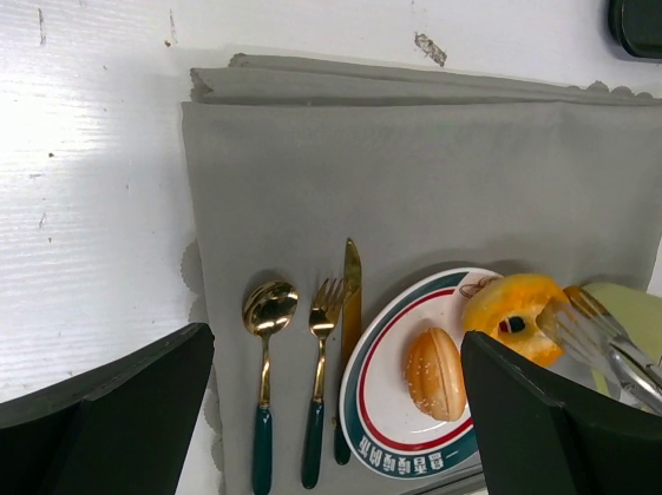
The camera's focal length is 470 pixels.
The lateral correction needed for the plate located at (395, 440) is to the right.
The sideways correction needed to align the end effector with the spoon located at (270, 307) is 5.0 cm to the left.
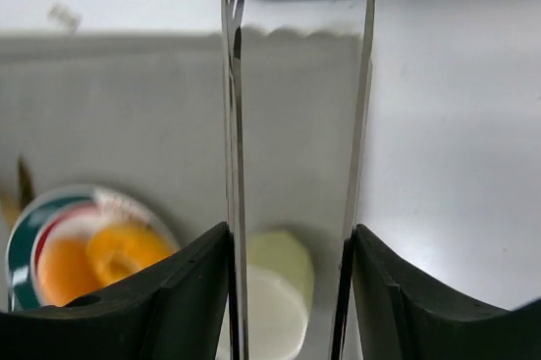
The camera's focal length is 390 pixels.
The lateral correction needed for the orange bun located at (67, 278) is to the left.
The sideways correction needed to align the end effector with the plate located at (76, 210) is 22.7 cm to the left.
